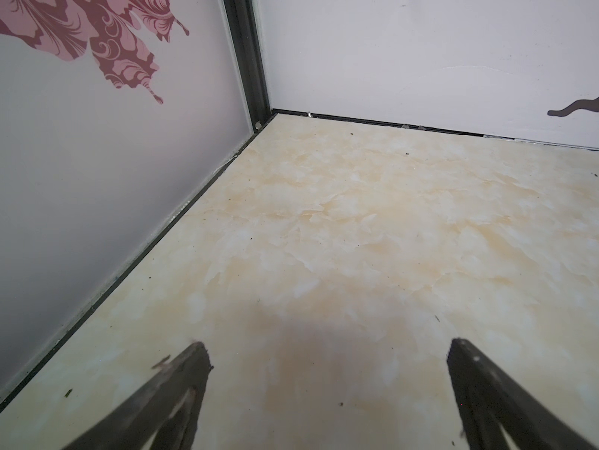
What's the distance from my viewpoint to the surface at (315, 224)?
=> 261 millimeters
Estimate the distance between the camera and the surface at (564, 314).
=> 175 millimeters
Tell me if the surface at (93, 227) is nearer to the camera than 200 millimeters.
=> no
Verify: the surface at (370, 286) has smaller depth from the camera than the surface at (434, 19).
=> yes
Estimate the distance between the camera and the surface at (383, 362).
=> 171 millimeters
